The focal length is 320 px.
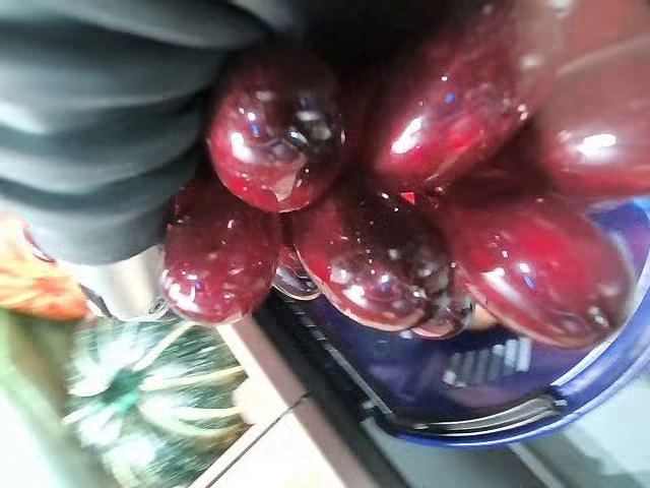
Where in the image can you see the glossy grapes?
[386,234]

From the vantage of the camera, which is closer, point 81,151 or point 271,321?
point 81,151

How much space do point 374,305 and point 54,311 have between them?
0.488m

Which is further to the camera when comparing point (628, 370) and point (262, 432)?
point (262, 432)

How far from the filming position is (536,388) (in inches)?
10.17

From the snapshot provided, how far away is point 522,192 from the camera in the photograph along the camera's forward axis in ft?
0.198

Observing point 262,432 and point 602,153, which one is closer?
point 602,153

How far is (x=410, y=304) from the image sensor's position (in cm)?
6.0

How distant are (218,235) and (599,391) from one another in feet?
0.905

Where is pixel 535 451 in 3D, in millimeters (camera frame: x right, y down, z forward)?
(437, 369, 634)

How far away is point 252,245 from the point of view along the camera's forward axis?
0.206ft

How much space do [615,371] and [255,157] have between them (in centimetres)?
27.6

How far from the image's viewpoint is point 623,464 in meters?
0.544

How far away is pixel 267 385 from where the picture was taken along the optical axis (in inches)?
11.71

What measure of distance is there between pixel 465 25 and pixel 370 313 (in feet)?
0.167

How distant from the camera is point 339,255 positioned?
0.202ft

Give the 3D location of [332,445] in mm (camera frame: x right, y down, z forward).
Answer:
(18, 157, 279)

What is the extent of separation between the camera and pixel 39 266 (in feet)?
1.198
